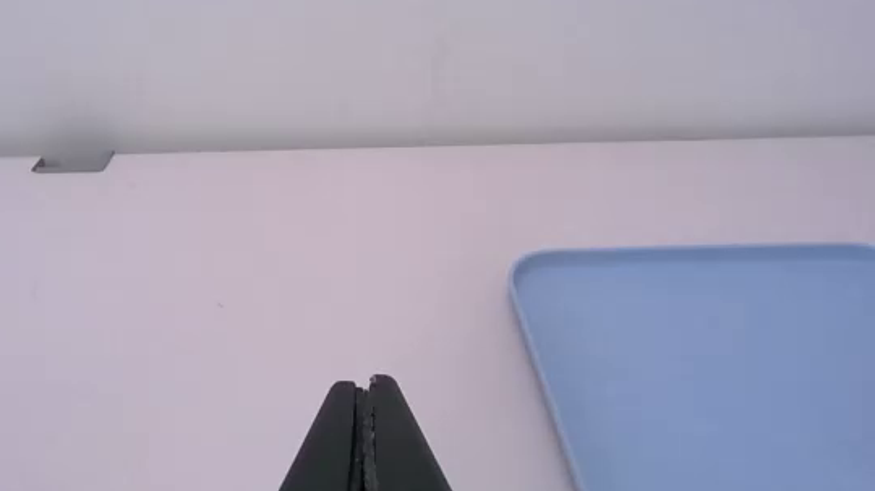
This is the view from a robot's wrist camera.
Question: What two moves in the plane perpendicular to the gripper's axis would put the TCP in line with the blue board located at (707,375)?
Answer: 189 millimetres to the right; 173 millimetres down

